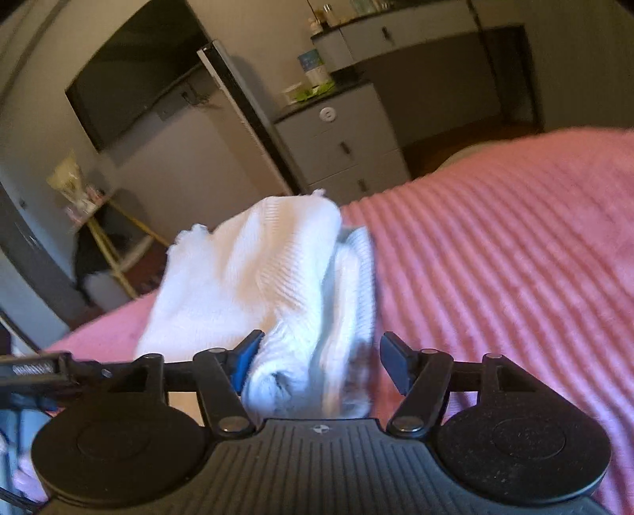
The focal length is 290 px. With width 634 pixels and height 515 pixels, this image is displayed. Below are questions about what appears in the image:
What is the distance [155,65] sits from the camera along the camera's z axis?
3.601 ft

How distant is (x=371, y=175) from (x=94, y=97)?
1658mm

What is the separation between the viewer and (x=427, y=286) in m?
0.181

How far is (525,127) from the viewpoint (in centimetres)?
116.9

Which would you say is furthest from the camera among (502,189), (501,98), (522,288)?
(501,98)

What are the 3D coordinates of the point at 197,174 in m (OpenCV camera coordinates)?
(-0.746, -0.558, 1.609)

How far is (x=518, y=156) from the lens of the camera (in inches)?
8.53

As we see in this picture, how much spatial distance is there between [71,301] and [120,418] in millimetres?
3219

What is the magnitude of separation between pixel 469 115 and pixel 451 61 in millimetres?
328

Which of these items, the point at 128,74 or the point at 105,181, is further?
the point at 105,181

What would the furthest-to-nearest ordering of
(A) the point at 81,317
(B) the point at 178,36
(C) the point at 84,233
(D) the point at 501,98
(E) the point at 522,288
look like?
(A) the point at 81,317 > (C) the point at 84,233 > (D) the point at 501,98 > (B) the point at 178,36 > (E) the point at 522,288

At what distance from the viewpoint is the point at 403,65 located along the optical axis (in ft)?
3.862

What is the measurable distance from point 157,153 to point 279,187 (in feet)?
2.633

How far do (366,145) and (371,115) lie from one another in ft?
0.404

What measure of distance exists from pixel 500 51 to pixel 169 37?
1.645 metres

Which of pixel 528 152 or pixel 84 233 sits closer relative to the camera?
pixel 528 152

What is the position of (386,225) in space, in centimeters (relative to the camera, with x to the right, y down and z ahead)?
(5.5, -3.6, 24.8)

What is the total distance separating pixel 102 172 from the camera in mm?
1518

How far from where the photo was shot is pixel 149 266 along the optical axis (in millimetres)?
1754

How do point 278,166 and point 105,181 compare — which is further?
point 105,181

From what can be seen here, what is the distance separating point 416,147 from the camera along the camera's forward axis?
4.781 ft

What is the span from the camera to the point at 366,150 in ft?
3.576

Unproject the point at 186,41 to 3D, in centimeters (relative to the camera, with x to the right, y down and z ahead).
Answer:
(-67.7, -113.3, 103.9)
